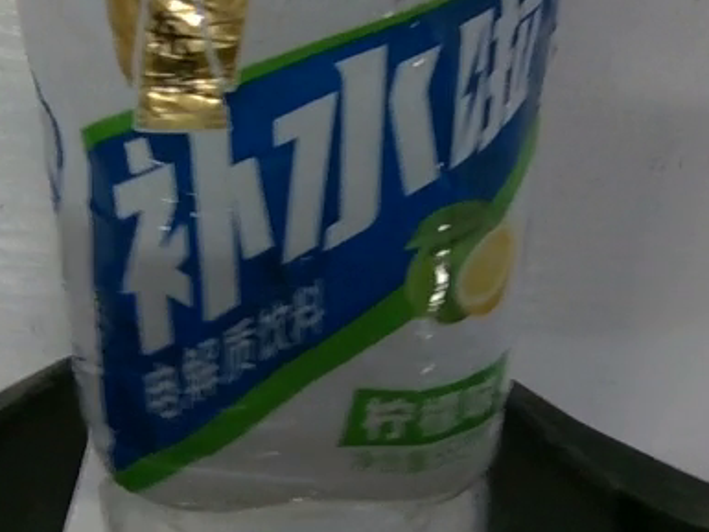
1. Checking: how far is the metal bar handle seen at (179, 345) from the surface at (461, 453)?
can't see any metal bar handle
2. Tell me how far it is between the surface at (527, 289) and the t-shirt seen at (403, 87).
no t-shirt in view
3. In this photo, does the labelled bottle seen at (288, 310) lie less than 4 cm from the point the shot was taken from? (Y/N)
N
